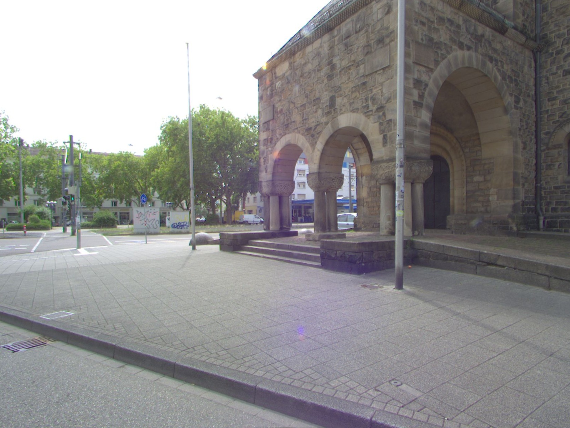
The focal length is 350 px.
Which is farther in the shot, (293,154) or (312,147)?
(293,154)

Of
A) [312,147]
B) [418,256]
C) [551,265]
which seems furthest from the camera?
[312,147]

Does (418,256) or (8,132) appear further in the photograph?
(8,132)

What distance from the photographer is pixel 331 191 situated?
1138 centimetres

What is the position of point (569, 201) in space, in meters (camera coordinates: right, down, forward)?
(9.29, -0.40, 11.43)

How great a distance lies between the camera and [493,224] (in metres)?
11.6

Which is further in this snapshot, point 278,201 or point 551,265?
point 278,201

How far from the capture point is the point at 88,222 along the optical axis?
5051 centimetres

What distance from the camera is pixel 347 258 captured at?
24.4ft

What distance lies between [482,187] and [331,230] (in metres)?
5.51

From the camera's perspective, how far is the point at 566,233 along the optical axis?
451 inches

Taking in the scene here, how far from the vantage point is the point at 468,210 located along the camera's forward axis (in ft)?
41.0

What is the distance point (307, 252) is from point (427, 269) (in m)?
3.15

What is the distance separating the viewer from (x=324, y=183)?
11025 millimetres

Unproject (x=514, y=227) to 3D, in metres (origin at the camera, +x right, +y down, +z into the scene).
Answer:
(7.30, 0.41, 11.12)

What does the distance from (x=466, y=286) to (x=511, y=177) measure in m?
7.07

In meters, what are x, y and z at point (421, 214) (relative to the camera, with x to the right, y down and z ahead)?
(3.38, 0.00, 8.69)

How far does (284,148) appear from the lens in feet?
41.4

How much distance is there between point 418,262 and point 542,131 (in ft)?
26.0

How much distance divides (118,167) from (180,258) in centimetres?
7505

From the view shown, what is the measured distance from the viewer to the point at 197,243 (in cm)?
1695

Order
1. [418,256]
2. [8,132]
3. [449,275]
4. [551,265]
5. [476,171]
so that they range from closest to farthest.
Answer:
[551,265] → [449,275] → [418,256] → [476,171] → [8,132]

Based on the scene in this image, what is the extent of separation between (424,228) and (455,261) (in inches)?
60.6
